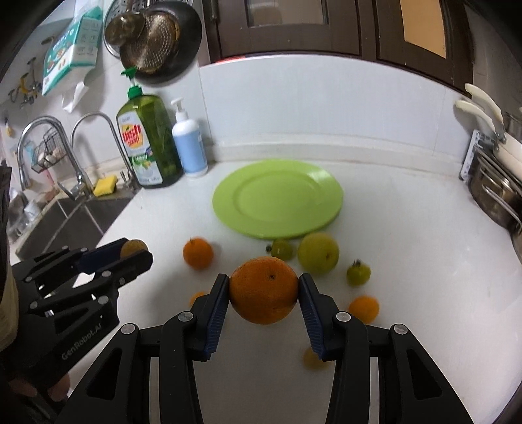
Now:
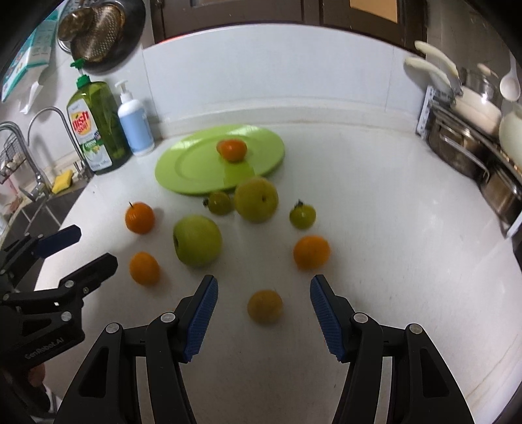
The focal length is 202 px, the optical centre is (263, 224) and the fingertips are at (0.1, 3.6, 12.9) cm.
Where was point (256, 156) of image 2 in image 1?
[316, 203]
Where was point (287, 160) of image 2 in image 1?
[343, 209]
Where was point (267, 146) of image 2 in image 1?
[326, 193]
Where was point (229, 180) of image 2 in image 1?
[289, 225]
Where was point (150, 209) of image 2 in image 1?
[210, 245]
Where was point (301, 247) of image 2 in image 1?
[355, 305]
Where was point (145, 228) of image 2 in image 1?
[203, 264]
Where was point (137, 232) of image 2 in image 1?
[193, 266]
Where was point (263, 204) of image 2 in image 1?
[326, 261]
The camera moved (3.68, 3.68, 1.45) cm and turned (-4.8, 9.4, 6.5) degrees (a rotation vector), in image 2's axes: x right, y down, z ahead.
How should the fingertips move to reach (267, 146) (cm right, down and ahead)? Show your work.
Match in image 1: (326, 193)
Lens distortion: too large to triangulate
Estimated depth: about 32.7 cm
Right of the camera: about 0.6 cm
Down from the camera: about -13.4 cm
Offset = (right, down, depth) - fingertips = (0.6, -13.4, 32.7) - (0.1, 3.6, 12.9) = (0.5, -17.0, 19.8) cm
If I closed now, would that point be between the fingertips? no
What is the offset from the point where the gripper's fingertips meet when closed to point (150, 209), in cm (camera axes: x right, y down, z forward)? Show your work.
Match in image 1: (210, 245)
Lens distortion: too large to triangulate
Estimated depth: about 22.7 cm
Right of the camera: about -14.4 cm
Down from the camera: about -2.0 cm
Offset = (right, down, depth) - fingertips = (-14.4, -2.0, 22.7) - (0.1, 3.6, 12.9) = (-14.5, -5.6, 9.8) cm
If I closed now, would that point be between the fingertips? no
